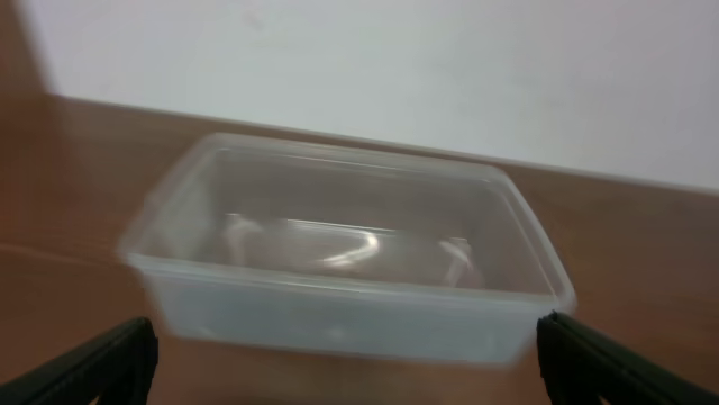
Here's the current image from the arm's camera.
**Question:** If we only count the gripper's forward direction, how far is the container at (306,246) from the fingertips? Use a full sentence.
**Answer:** The gripper's remaining advance to be level with the container is 275 millimetres.

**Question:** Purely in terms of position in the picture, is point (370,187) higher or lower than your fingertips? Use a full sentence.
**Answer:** In the picture, point (370,187) appears higher than the fingertips.

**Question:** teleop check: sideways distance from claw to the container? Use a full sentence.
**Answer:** I need to move sideways to line up with the container, and the move is 62 millimetres to the left.

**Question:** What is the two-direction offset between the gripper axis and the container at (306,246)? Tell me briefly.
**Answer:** It's 62 millimetres to the left and 152 millimetres down.

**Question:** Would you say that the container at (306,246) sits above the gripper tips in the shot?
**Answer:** Yes.

